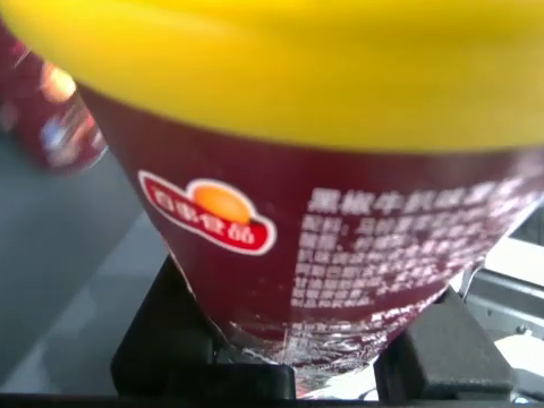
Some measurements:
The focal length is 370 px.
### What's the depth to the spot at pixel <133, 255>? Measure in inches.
9

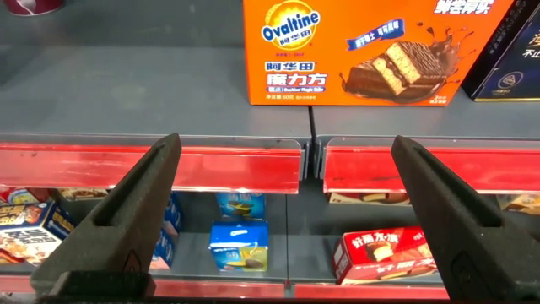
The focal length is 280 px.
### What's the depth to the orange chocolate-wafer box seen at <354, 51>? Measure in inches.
8

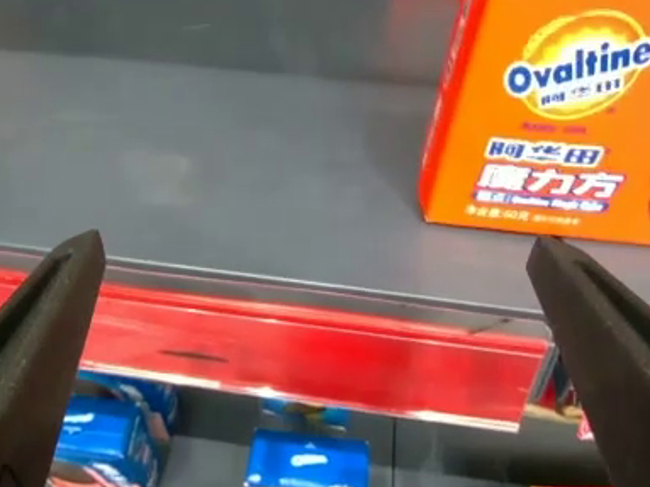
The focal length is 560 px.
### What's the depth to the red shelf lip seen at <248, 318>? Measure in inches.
8

